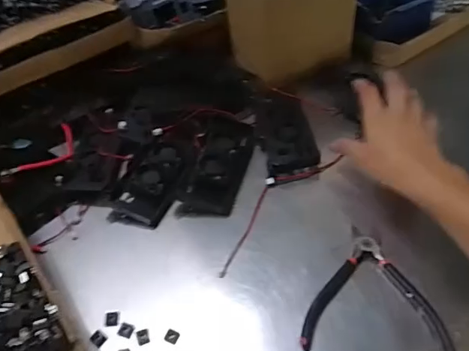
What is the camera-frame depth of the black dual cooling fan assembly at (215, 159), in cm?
56.7
